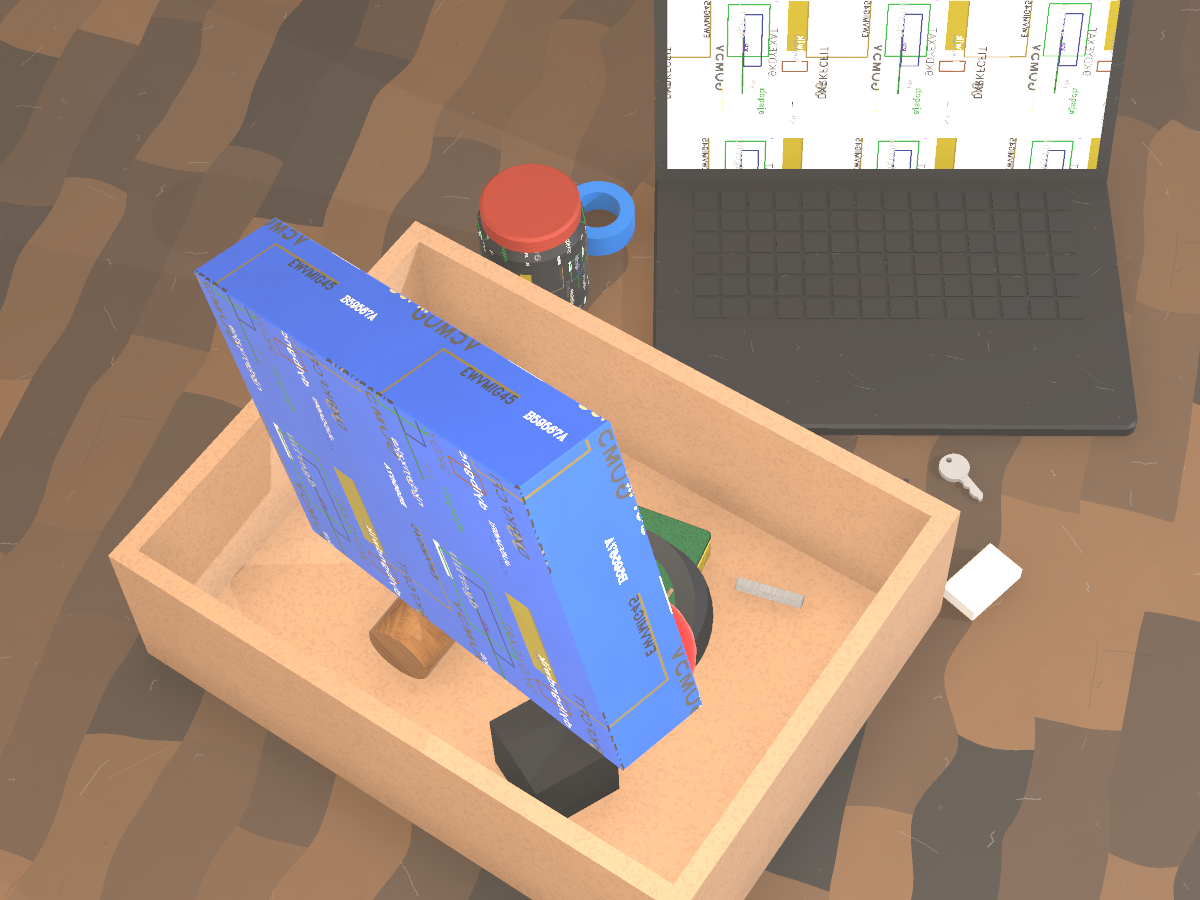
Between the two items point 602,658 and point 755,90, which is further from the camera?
point 755,90

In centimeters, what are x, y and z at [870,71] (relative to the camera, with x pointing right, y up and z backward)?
(18.5, 25.9, -154.8)

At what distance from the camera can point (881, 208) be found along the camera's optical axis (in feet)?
5.215

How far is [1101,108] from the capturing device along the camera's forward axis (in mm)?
1561

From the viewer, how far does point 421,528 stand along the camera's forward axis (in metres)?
1.198

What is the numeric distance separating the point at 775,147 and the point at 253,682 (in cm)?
54.2

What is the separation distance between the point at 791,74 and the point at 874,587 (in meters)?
0.369

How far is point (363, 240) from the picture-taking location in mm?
1602

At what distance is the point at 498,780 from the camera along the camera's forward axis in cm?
123.8

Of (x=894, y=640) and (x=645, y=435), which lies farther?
(x=645, y=435)

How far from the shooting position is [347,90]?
168.0 centimetres

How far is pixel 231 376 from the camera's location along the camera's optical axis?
154.0cm

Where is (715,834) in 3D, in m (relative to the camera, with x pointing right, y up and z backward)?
(0.062, -0.207, -1.217)

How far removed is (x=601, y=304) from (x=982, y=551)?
32.1cm

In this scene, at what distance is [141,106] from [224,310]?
484mm

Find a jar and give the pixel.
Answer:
[536,229]

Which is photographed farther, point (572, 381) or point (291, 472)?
point (572, 381)

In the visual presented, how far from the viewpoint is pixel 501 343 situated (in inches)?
58.33

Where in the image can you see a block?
[550,760]
